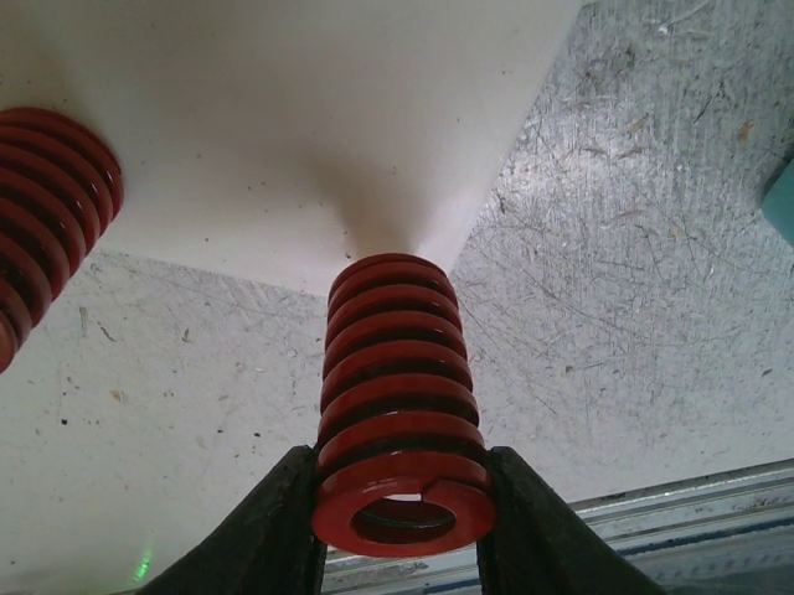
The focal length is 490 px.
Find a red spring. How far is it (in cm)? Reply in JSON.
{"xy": [403, 489], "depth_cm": 7.6}
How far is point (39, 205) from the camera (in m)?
0.095
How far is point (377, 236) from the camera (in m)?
0.147
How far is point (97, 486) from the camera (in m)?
0.217
